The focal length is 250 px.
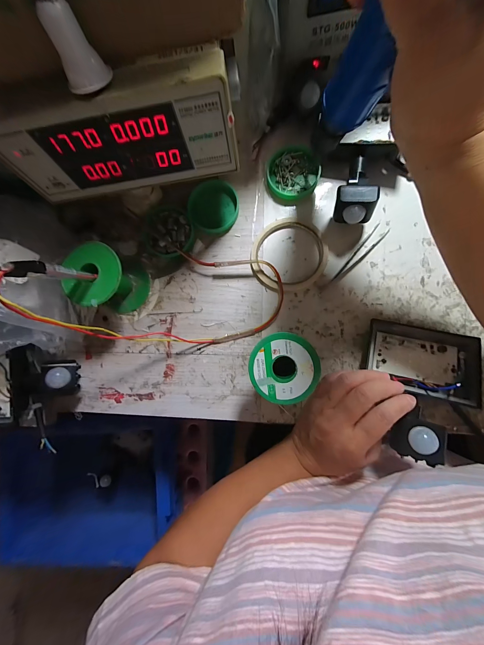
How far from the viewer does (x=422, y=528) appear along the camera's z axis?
182mm

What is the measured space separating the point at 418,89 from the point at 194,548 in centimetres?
42.0

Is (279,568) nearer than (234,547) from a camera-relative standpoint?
Yes

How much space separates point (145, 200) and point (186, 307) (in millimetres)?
140

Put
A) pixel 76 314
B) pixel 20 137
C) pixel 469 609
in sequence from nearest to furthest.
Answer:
1. pixel 469 609
2. pixel 20 137
3. pixel 76 314

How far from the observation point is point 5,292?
260mm

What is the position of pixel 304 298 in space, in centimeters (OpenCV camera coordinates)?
(7.8, -3.0, 31.3)

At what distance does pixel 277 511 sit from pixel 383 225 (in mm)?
332

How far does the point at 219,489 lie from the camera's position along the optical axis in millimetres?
304

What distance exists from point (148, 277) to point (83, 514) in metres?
0.583

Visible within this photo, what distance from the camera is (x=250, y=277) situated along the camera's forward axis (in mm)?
321

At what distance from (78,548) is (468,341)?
777mm

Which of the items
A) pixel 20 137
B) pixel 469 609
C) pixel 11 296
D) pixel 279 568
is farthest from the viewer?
pixel 11 296

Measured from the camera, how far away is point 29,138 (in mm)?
208

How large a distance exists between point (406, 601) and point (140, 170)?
0.391 metres

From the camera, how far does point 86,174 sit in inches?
9.70

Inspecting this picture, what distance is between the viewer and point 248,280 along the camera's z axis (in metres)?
0.321

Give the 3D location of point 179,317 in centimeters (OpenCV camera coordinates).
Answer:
(-8.2, -0.7, 32.7)

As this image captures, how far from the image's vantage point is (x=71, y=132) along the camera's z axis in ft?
0.682

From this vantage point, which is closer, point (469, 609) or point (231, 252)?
point (469, 609)

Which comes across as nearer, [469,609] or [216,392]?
[469,609]

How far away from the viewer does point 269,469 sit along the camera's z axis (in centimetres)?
29.1

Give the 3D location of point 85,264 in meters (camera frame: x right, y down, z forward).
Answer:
(-0.168, -0.062, 0.268)
